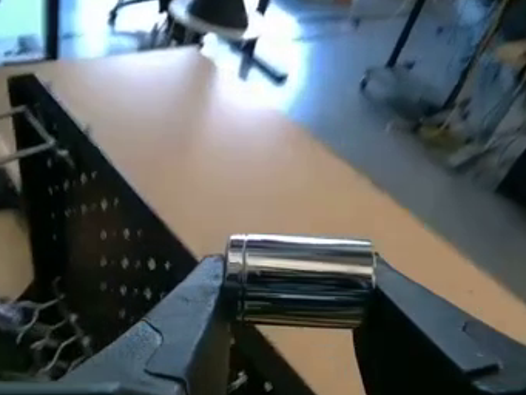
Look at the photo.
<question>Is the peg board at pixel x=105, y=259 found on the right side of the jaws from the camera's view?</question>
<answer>No</answer>
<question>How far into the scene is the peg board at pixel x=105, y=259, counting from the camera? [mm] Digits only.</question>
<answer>304</answer>
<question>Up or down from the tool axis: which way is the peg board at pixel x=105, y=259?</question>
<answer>down</answer>
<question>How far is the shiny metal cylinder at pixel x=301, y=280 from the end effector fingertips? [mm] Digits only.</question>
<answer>20</answer>
